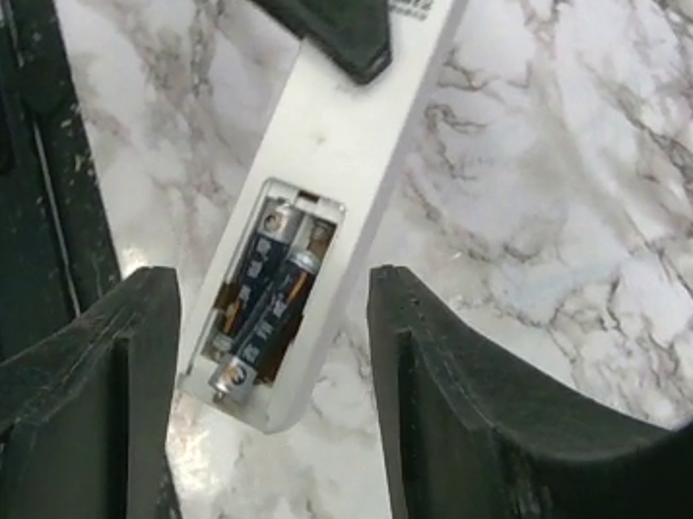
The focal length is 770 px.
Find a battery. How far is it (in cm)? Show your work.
Position in the image: (266, 249)
Edge pixels: (218, 348), (290, 204)
Size in pixels = √((290 - 218)² + (348 - 204)²) = 161 px
True size ≈ 4.2 cm
Distance from the camera = focal length × true size / size in pixels = 770 × 4.2 / 161 = 20.1 cm
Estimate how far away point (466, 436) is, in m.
0.070
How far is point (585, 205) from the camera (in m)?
0.403
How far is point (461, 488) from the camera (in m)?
0.073
